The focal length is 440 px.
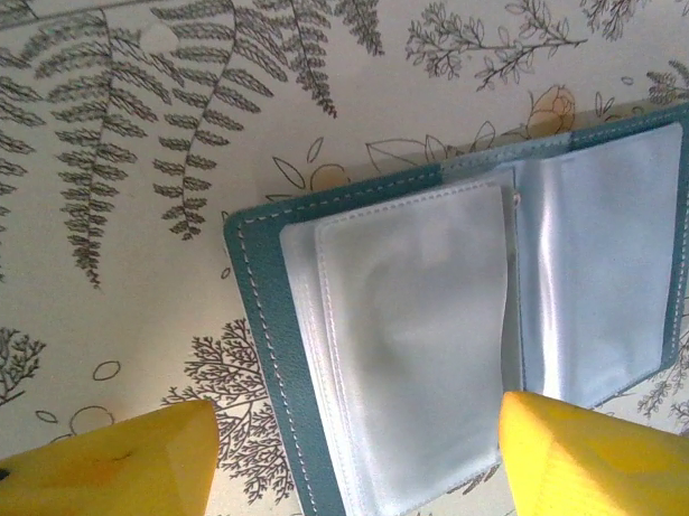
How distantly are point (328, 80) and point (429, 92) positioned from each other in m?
0.028

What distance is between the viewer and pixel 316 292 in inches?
4.20

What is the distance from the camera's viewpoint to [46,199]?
3.57 inches

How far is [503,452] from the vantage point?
0.092m

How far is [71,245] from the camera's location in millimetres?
94

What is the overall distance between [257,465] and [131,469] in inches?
2.57

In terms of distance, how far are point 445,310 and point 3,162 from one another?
0.350 feet

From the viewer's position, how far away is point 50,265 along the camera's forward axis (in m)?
0.094

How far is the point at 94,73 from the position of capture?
8.8cm

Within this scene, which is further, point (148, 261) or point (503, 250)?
point (503, 250)

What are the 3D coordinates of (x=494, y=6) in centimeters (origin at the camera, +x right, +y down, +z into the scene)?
(4.0, -6.7, 11.5)

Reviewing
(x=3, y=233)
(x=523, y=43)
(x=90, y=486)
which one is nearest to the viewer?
(x=90, y=486)

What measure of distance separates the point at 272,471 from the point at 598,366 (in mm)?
116

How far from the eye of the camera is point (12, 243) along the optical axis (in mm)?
90

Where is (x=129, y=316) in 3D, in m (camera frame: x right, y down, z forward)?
(-0.050, 0.014, 0.102)

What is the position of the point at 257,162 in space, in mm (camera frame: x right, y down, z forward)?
(-21, -23, 104)

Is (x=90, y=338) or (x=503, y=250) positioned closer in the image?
(x=90, y=338)

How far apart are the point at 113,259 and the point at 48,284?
14 mm

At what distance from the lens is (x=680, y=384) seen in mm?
188

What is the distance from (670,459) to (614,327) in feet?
0.323

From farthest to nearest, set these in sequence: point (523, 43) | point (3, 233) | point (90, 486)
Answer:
point (523, 43) > point (3, 233) > point (90, 486)

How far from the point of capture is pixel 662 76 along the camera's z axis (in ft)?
0.464

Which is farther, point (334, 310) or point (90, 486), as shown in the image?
point (334, 310)
